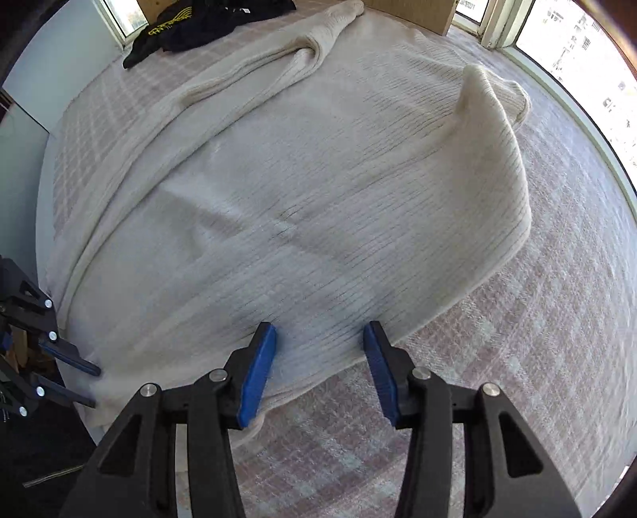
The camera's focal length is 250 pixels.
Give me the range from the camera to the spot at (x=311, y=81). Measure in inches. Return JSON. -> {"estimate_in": 6.5}
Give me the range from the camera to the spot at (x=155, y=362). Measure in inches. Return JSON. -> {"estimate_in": 5.3}
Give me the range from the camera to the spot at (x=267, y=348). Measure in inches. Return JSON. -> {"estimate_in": 4.3}
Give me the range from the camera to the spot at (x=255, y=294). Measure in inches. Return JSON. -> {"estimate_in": 5.2}
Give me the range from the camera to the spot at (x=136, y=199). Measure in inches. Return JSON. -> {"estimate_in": 6.2}
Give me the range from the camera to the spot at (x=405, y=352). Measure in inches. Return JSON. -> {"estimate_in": 3.7}
